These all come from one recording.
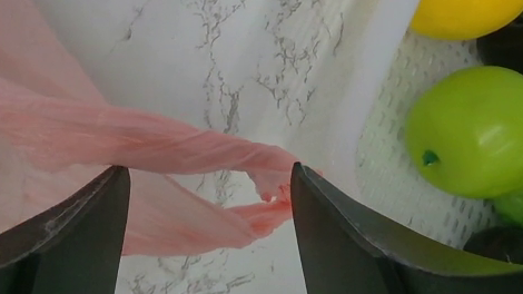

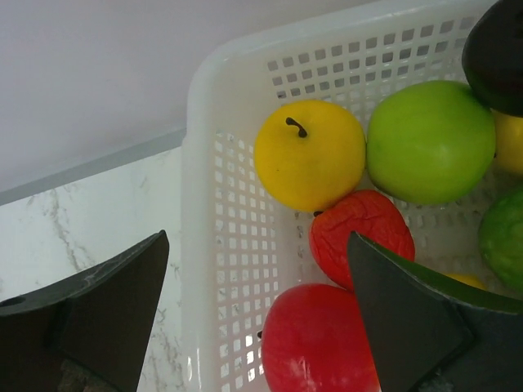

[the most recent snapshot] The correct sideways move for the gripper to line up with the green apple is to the right.
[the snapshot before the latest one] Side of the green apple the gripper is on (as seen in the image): left
